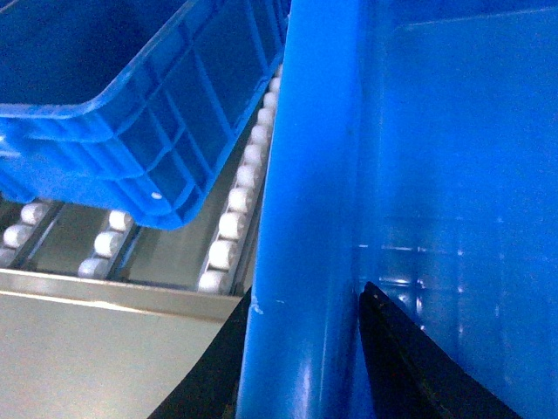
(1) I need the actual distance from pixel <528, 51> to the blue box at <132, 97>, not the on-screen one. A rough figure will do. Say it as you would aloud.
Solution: Twenty-eight centimetres
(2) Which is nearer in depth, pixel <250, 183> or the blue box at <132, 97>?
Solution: The blue box at <132, 97>
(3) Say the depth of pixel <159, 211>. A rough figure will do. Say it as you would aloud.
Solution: Thirty-five centimetres
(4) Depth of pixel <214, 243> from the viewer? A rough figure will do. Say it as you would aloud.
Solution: Thirty-seven centimetres
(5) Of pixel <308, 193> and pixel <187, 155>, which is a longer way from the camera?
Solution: Pixel <187, 155>
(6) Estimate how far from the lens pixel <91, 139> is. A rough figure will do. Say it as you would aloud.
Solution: Twenty-eight centimetres
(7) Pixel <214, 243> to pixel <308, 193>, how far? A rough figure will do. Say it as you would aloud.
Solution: Thirty-one centimetres
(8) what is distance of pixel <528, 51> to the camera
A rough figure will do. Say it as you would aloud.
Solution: Twenty-two centimetres
